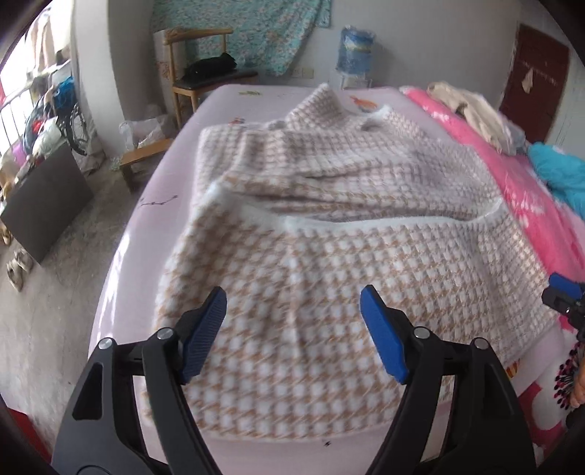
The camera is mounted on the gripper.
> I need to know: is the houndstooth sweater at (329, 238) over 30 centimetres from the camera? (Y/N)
N
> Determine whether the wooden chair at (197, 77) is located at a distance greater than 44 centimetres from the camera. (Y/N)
Y
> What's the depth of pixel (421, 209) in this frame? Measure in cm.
19.9 centimetres
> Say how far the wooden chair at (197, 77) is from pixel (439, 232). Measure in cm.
126.6 centimetres
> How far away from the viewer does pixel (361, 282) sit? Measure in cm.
16.3 centimetres
